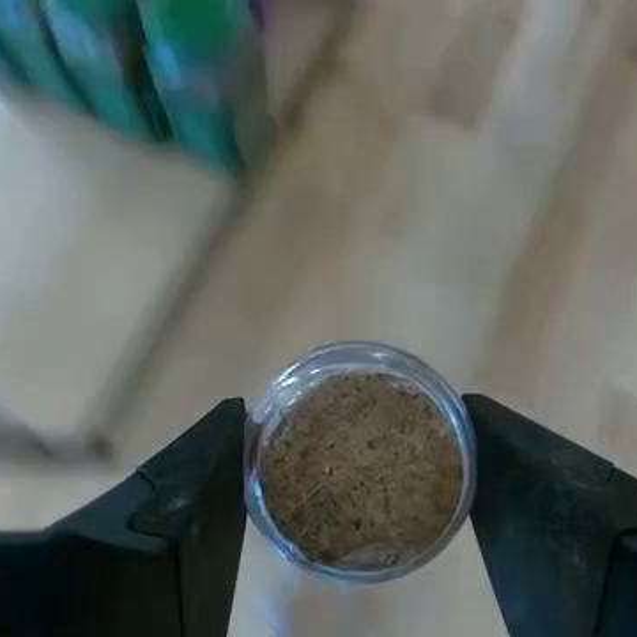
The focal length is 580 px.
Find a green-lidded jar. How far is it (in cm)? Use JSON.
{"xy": [200, 32], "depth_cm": 23.9}
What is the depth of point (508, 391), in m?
0.326
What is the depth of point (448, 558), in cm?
30.3
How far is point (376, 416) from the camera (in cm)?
8.9
